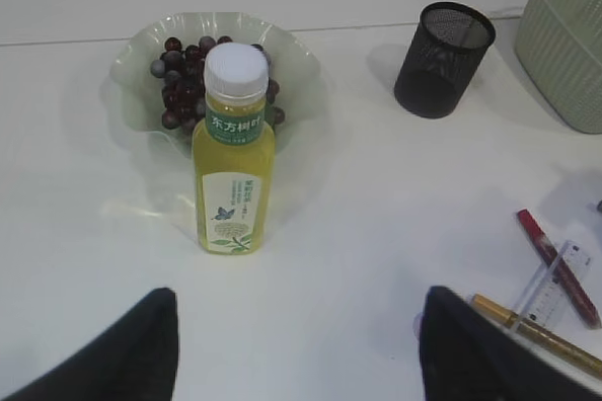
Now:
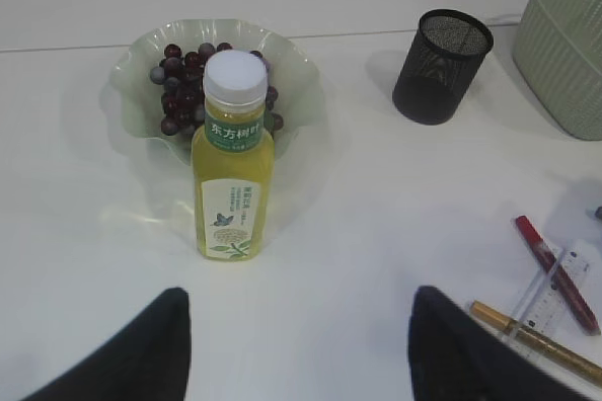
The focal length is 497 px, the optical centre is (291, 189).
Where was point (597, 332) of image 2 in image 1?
[598, 326]
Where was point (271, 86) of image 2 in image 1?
[272, 79]
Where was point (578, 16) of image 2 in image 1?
[580, 9]
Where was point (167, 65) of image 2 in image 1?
[168, 58]
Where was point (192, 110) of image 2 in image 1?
[192, 104]
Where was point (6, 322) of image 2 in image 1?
[8, 316]
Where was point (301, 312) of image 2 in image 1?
[302, 306]
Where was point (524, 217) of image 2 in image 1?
[526, 211]
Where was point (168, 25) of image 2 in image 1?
[168, 19]
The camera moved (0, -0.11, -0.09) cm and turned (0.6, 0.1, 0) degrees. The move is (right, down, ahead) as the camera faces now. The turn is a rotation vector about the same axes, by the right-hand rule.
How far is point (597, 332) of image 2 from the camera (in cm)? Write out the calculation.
Match in image 1: (598, 326)
Lens distortion: small
Without the rotation = (598, 326) rotated by (-0.6, -0.1, 0) degrees = (598, 331)
Shift in x = 598 − 597 = 1 px, too small to triangulate
Estimated depth ≈ 45.5 cm
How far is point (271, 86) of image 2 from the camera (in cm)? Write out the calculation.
Match in image 1: (272, 79)
Lens distortion: small
Without the rotation = (272, 79) rotated by (-0.6, -0.1, 0) degrees = (271, 84)
Shift in y = 84 − 86 = -2 px, too small to triangulate
Estimated depth ≈ 56.7 cm
